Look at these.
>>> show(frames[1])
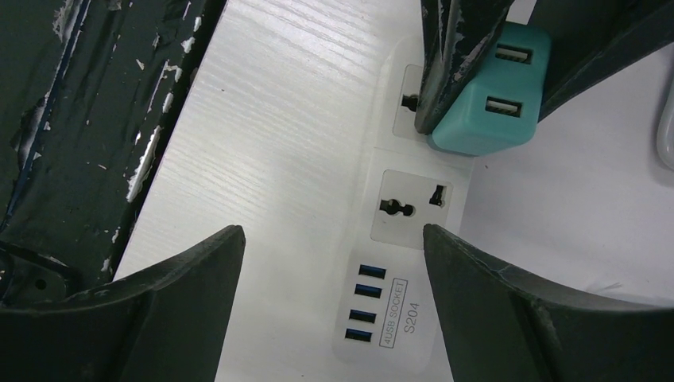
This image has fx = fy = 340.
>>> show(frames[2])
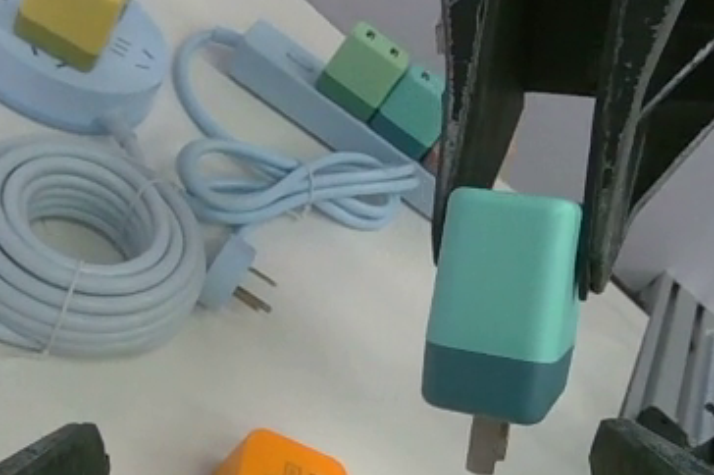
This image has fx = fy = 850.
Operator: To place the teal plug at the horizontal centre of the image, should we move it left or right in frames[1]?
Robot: left
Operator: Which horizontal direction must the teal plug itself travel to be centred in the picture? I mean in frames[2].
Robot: left
